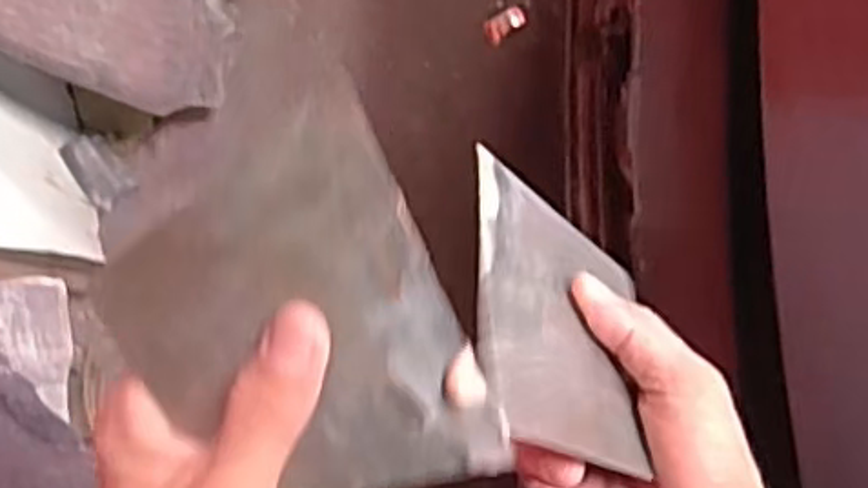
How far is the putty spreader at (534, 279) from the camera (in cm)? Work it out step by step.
Opposite edges: (477, 144), (650, 479)
Real size ≈ 15.5 cm
Size in pixels = √((650 − 477)² + (479 − 144)²) = 377 px
Focal length ≈ 1040 px
Depth = focal length × real size ÷ size in pixels = 1040 × 15.5 ÷ 377 = 42.8 cm
